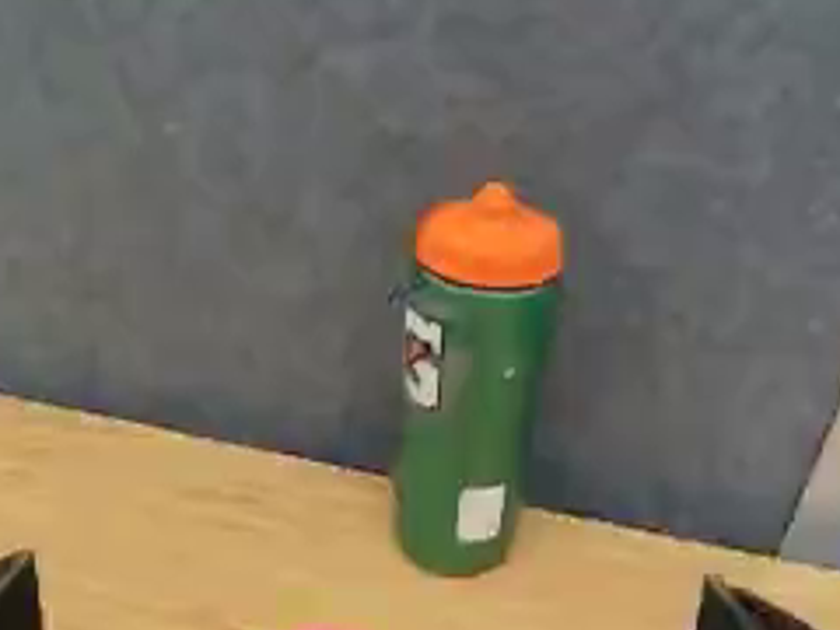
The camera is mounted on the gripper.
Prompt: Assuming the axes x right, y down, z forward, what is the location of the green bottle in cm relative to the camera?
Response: (5.9, -6.5, 37.9)

